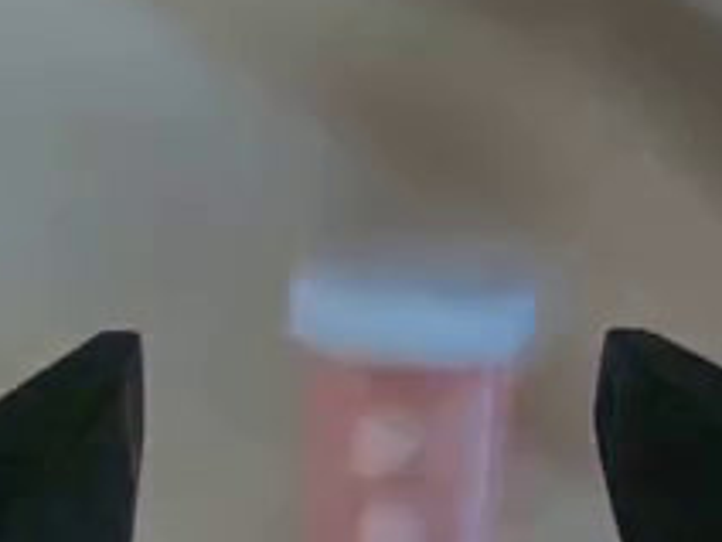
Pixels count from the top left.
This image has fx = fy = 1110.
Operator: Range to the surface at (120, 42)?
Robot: Looks like 136 millimeters.
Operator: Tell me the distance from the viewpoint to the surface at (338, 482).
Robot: It's about 150 millimeters away.
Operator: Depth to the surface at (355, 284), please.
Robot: Estimated at 144 millimeters.
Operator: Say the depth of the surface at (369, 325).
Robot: Roughly 146 millimeters.
